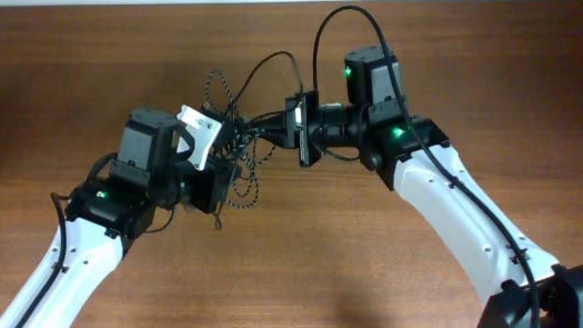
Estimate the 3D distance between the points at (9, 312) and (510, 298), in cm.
43.1
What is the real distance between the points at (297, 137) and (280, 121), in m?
0.034
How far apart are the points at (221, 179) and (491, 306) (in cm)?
34.3
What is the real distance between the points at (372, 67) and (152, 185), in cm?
29.4
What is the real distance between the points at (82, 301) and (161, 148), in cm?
18.9
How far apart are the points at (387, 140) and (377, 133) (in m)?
0.016
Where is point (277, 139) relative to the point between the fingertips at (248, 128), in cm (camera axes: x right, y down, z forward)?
3.8, 1.8, -4.6
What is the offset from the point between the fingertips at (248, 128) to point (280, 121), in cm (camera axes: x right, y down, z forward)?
4.1, -0.5, -5.7
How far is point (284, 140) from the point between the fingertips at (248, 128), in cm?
7.6
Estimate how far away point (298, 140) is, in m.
0.704
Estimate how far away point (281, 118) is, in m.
0.684
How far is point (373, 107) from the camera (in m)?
0.606
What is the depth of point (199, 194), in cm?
67.6
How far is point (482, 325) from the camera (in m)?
0.446
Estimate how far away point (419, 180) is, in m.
0.533
